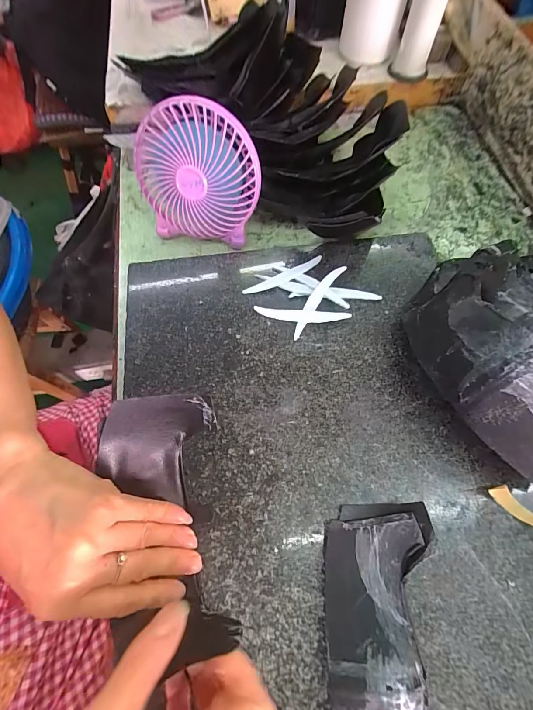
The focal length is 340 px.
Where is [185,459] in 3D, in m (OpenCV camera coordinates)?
(-0.067, 0.087, 0.279)

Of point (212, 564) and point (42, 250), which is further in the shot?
point (42, 250)

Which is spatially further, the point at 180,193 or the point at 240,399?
the point at 180,193

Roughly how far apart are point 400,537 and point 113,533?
195 millimetres

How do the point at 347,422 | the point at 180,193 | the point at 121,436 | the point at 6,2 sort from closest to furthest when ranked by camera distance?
the point at 121,436
the point at 347,422
the point at 180,193
the point at 6,2

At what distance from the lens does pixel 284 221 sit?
0.419 m

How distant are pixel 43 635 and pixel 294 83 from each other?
66.0 cm

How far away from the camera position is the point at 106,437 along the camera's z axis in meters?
0.216

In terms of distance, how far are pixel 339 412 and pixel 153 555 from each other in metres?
0.177

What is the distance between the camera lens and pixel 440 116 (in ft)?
1.712

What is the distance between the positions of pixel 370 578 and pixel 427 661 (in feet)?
0.193

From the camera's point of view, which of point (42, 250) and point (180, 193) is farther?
point (42, 250)

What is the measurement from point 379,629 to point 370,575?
30mm

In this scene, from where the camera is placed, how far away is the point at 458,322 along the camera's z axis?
0.882 ft

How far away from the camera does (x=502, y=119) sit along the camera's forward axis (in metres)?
0.462

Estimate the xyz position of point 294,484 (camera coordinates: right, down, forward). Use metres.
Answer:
(0.022, 0.104, 0.272)

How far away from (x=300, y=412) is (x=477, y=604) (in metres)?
0.183

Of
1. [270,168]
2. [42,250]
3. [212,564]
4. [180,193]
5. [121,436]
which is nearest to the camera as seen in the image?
[121,436]

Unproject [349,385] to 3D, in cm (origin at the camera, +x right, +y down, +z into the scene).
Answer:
(7.5, 2.8, 30.6)

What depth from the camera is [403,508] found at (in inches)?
9.75

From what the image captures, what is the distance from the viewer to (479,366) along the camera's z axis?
239mm

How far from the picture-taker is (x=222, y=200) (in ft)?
1.166

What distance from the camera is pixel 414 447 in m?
0.283
